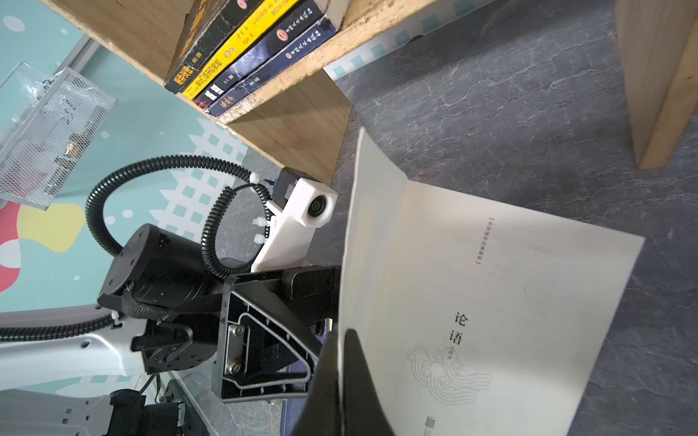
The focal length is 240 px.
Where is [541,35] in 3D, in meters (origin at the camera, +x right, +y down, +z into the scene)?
(0.251, -0.205, 0.307)

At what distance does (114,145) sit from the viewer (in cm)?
63.4

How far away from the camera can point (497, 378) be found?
15.5 cm

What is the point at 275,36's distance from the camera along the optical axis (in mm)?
180

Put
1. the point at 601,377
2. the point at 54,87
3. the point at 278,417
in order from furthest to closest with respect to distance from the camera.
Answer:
the point at 54,87 > the point at 278,417 > the point at 601,377

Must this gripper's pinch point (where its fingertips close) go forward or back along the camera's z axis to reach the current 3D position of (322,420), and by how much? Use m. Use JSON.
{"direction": "back", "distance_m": 0.036}

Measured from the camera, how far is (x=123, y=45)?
245 millimetres

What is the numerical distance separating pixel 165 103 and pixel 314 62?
747 millimetres

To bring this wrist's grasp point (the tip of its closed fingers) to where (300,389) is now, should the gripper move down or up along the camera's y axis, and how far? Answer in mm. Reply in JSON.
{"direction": "down", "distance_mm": 41}

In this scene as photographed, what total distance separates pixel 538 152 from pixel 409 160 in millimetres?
152

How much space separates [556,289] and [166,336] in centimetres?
32.1

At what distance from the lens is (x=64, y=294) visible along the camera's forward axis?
0.566 m

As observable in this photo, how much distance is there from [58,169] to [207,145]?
0.367 m

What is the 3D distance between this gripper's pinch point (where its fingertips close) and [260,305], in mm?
69

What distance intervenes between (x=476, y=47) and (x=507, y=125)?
0.506 ft

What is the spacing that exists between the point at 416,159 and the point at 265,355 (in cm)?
29.8

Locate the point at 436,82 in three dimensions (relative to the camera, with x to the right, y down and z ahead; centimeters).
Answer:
(15.0, -19.1, 39.1)

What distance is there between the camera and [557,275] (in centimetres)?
15.1

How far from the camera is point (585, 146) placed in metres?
0.235

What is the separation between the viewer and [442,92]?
0.375m

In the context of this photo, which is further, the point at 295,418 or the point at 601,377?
the point at 295,418

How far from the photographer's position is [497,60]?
0.334 m

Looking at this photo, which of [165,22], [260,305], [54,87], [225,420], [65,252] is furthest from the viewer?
[65,252]

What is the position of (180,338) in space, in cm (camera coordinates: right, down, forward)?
(-15.8, 11.8, 23.7)

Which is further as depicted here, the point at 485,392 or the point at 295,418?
the point at 295,418

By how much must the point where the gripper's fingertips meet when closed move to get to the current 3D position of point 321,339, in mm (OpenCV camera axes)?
(-20, 69, 145)

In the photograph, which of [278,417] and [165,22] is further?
[278,417]
